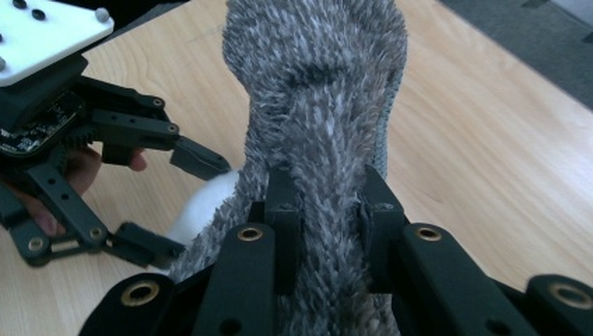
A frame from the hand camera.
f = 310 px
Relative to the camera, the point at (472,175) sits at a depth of 28.4 cm.
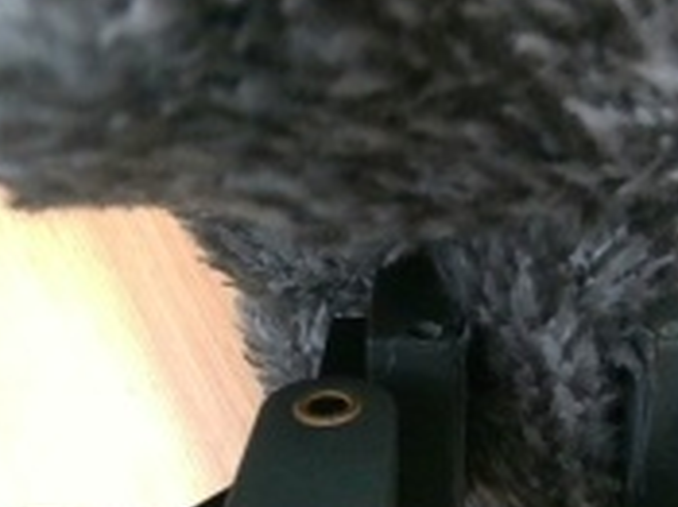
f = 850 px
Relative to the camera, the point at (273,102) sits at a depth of 7.0 cm.
